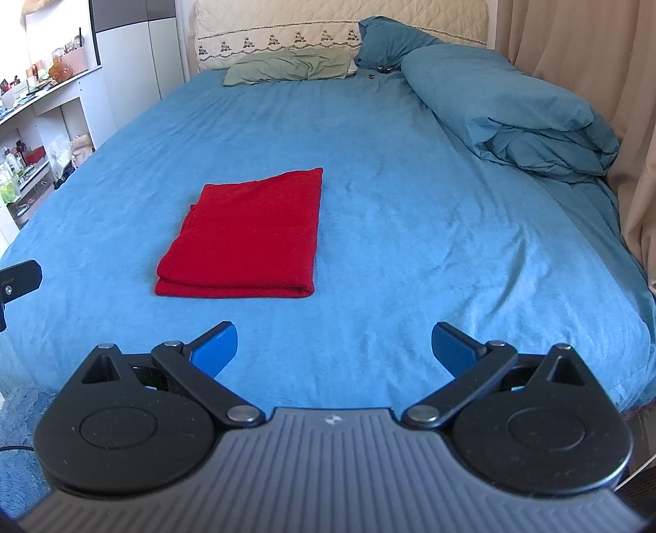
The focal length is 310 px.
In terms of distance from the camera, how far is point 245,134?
2.599 feet

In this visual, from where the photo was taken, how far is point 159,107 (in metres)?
1.13

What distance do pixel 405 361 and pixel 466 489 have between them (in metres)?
0.30

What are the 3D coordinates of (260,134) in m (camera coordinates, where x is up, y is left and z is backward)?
(0.347, 0.200, -0.787)

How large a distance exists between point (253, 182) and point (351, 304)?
31.3 centimetres

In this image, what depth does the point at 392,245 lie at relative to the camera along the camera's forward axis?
0.45 meters

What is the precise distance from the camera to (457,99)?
689 millimetres

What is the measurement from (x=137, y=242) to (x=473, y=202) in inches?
24.37

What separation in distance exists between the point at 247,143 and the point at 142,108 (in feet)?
3.70

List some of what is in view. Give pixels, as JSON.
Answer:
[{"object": "blue rug", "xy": [17, 431]}, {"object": "beige curtain", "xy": [574, 62]}]

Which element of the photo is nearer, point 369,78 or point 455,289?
point 455,289

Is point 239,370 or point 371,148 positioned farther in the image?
point 371,148

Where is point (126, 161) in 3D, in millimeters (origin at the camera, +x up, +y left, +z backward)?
(281, 593, -707)

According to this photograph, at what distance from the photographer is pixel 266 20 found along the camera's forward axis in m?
1.35

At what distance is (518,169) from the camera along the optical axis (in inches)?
24.67

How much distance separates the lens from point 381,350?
0.33m

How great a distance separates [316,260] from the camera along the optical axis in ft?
1.41

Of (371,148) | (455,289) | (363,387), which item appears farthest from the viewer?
(371,148)
